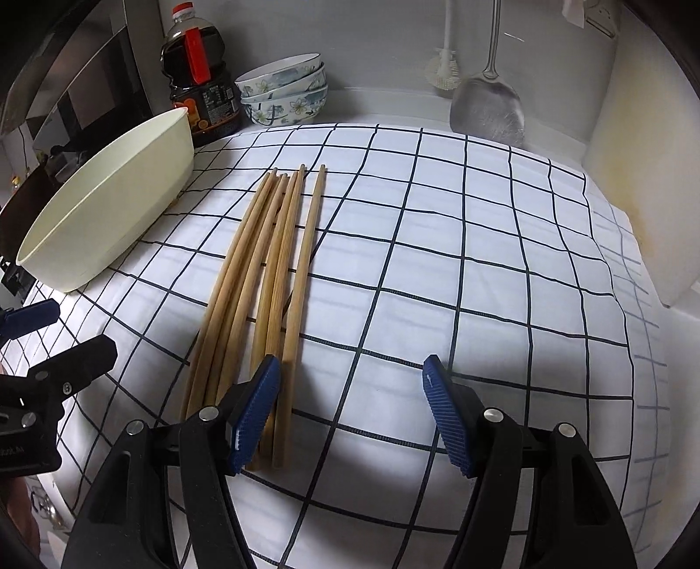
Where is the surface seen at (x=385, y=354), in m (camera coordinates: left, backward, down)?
(-0.017, -0.132, 0.028)

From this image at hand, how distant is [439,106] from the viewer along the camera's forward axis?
29.6 cm

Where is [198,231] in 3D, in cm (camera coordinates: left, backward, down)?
(12.8, -19.4, -5.6)

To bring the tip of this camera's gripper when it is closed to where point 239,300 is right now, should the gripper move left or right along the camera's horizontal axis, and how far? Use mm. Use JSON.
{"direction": "left", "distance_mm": 69}

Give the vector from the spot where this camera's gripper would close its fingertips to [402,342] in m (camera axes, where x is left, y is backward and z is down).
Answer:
(-0.025, -0.006, -0.015)

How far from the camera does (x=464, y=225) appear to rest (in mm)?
181

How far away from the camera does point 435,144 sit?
0.225 metres

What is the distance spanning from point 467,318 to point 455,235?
6.6 centimetres

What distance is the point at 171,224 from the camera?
0.205m

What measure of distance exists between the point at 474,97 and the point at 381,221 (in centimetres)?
20.1

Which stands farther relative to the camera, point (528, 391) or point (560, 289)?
point (560, 289)

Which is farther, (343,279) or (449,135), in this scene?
(449,135)

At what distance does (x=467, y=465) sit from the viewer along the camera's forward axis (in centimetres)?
6.0

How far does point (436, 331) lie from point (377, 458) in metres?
0.071

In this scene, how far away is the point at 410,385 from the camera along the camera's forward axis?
0.123 m

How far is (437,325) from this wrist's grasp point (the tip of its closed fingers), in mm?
51

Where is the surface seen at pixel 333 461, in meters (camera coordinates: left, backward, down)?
(0.008, -0.104, 0.072)

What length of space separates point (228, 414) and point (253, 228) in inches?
5.80

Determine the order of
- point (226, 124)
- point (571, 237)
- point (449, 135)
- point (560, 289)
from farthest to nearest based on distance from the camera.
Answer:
1. point (226, 124)
2. point (449, 135)
3. point (571, 237)
4. point (560, 289)

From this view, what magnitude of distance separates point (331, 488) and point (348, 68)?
457 mm

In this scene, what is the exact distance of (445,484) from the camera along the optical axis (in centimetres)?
9.4

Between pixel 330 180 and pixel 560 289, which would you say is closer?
pixel 560 289

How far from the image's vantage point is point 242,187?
22.5 centimetres

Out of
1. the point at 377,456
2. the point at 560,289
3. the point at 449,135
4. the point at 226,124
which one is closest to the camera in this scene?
the point at 377,456

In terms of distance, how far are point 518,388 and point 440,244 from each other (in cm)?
10.4

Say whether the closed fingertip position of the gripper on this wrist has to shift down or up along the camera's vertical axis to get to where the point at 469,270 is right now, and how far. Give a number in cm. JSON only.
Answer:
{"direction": "up", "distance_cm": 5.5}

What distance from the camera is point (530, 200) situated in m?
0.195
